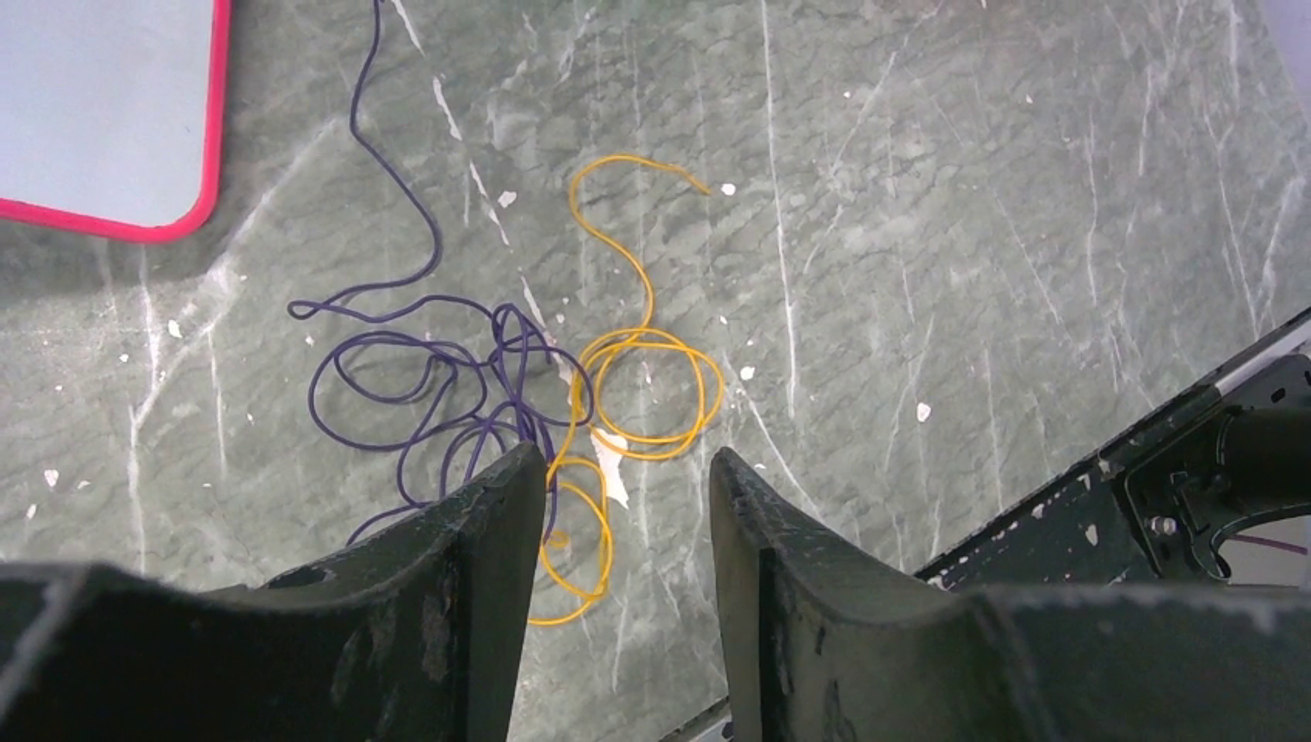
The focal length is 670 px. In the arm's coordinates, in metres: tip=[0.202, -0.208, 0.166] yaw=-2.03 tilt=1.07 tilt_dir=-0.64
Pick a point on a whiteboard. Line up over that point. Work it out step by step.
Whiteboard: at (112, 65)
Where the gripper would land: (525, 465)
Offset right in the image ≈ -0.155 m
Offset up in the image ≈ 0.133 m
Image right, in the arm's axes = (cos(yaw), sin(yaw)) = (cos(-2.03), sin(-2.03)) = (-0.443, -0.896)
Image up, in the arm's axes = (-sin(yaw), cos(yaw)) = (0.896, -0.443)
Move = offset right · image right + offset up · image up = -0.155 · (-0.443, -0.896) + 0.133 · (0.896, -0.443) = (0.188, 0.080) m
New position = tip + move = (0.202, -0.208) + (0.188, 0.080) = (0.390, -0.128) m
Length of the move = √(0.188² + 0.080²) = 0.204 m
Lined up already (within 0.02 m)? 0.204 ≥ 0.02, so no
